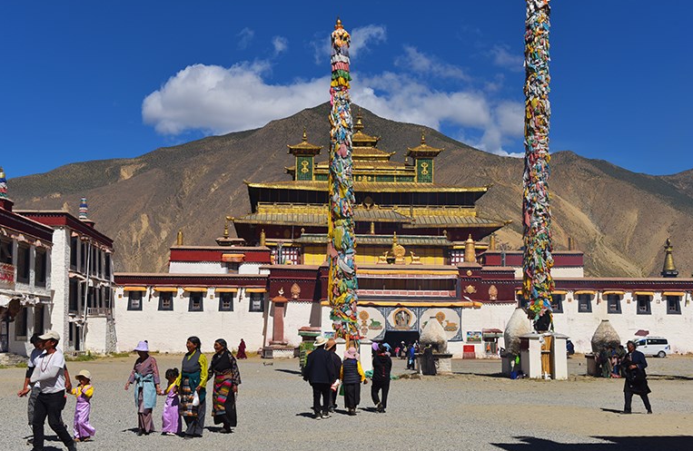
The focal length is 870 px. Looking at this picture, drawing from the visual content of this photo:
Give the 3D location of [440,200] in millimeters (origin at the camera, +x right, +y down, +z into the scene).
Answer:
(7064, -1834, 64953)

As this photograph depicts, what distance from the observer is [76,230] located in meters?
43.4

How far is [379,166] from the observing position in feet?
224

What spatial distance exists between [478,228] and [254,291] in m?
19.6

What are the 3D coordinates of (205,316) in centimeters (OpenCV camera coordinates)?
(-822, 530, 5069)

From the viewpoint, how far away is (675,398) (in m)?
22.1

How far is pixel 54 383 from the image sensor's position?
11.9 metres

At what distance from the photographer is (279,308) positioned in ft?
163

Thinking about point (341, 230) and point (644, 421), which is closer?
point (644, 421)

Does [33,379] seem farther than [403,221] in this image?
No

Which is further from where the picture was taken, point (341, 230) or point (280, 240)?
point (280, 240)

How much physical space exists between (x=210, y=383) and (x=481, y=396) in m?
8.09

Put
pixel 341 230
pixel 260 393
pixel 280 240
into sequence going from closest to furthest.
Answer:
pixel 260 393
pixel 341 230
pixel 280 240

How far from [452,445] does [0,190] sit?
103 feet

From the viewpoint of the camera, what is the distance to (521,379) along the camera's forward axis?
29.1m

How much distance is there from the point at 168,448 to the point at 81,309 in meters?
32.9

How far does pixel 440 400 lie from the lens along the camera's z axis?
21073mm

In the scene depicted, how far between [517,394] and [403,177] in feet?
148

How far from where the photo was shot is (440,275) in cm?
4925

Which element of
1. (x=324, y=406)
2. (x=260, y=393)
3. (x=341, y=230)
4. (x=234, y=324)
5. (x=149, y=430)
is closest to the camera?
(x=149, y=430)

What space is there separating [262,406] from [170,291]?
3240 cm

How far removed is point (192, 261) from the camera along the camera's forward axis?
57.9 m

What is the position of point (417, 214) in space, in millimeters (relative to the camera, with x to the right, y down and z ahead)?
(5237, -806, 64198)
